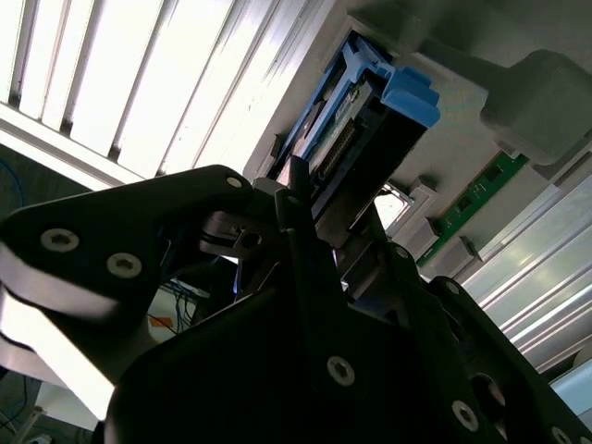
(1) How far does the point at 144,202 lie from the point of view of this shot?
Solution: 0.088 m.
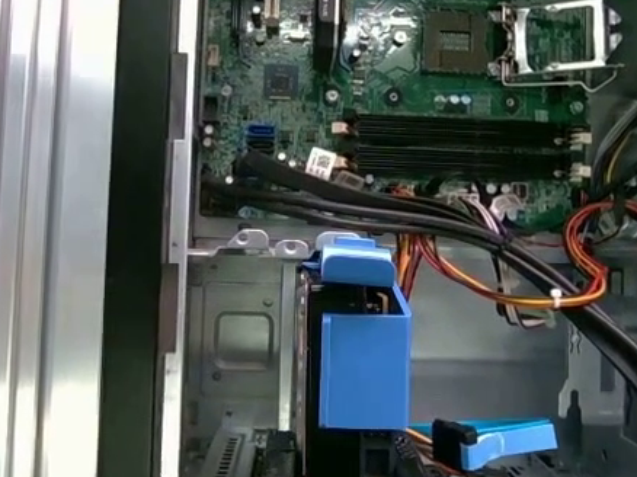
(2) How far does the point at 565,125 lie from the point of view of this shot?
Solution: 0.353 m.
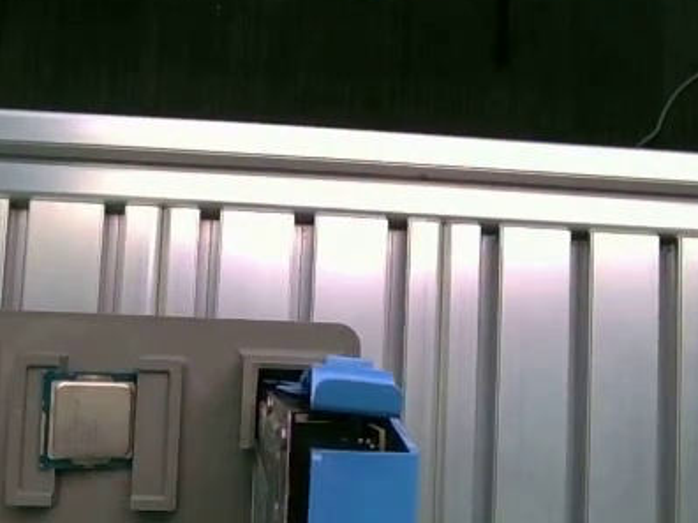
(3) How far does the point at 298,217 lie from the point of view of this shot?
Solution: 0.294 m.
